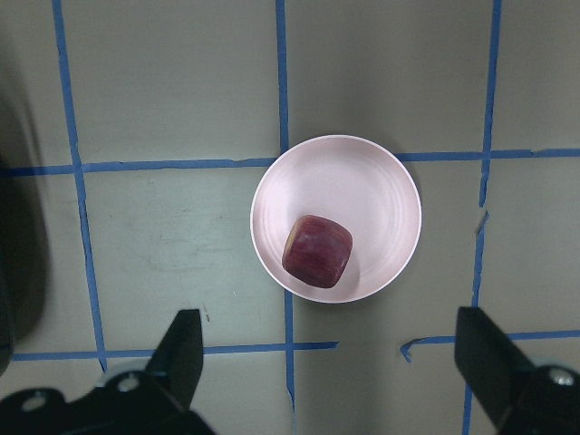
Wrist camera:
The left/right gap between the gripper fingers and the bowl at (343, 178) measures 0.034 metres to the right.
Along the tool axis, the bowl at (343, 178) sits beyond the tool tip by 0.351 metres.
